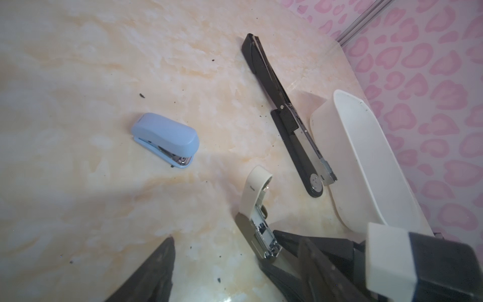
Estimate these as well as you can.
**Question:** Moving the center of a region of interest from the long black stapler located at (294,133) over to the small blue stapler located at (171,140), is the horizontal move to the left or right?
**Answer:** left

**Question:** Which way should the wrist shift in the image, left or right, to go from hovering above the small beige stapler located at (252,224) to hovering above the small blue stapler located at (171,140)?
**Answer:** left

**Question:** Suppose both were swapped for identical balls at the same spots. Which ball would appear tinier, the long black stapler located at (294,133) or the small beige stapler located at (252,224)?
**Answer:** the long black stapler

